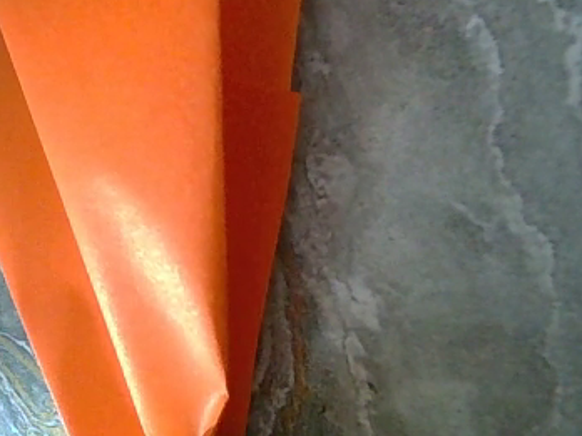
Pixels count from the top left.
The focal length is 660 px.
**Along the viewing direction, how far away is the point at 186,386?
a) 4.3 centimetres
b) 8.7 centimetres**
b

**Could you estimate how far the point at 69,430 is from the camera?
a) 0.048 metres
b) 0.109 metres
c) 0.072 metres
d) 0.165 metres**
b

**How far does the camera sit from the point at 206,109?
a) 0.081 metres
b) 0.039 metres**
a

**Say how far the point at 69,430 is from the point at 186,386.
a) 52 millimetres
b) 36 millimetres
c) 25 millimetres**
b

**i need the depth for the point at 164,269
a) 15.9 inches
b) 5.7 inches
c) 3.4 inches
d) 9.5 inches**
c

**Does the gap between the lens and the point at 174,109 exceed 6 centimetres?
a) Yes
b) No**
a

